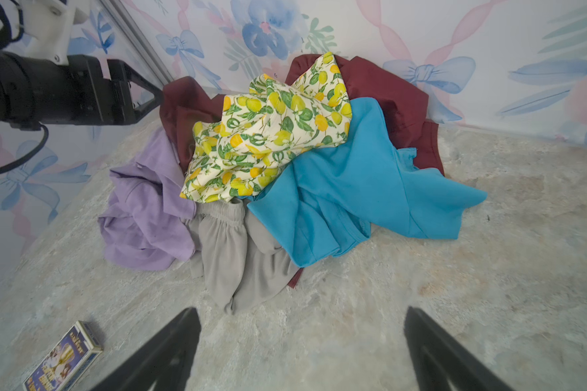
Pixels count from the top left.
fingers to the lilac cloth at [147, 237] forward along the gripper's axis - 23.6 cm.
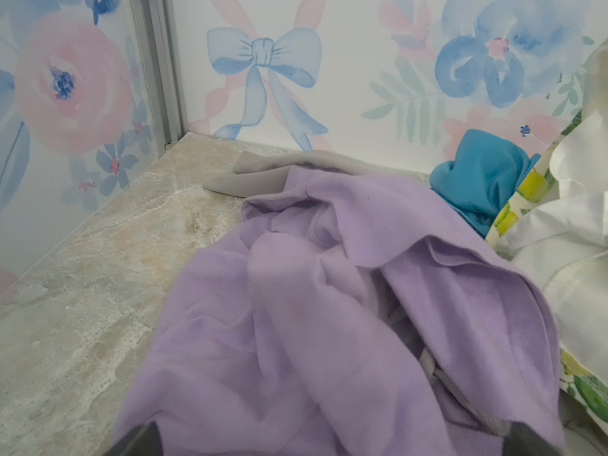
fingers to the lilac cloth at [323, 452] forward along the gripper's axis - 5.0 cm.
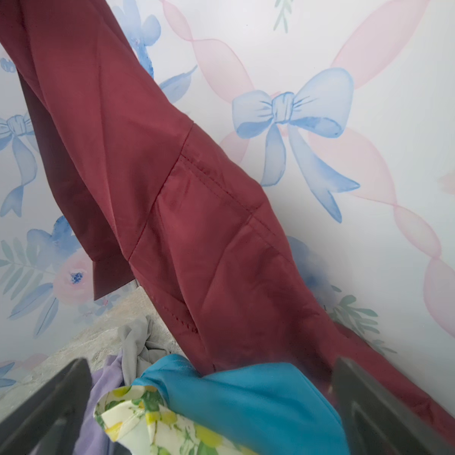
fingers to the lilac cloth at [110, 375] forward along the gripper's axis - 17.2 cm.
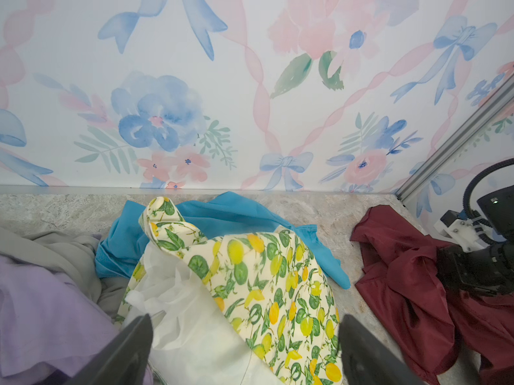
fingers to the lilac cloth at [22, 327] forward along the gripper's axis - 7.1 cm.
